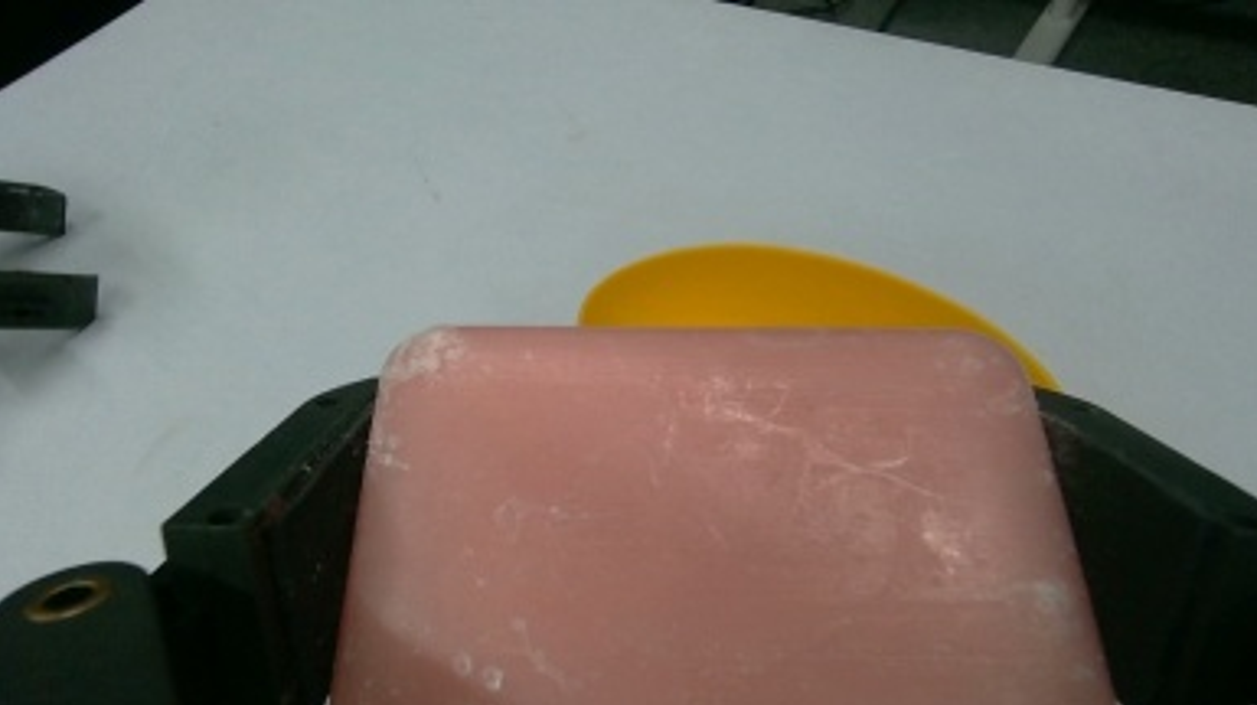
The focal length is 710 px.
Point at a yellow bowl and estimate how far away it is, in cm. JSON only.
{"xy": [791, 285], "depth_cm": 20.1}
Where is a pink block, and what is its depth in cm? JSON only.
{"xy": [726, 553], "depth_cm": 6.6}
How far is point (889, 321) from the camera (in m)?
0.191
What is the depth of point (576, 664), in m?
0.062
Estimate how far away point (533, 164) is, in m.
0.323
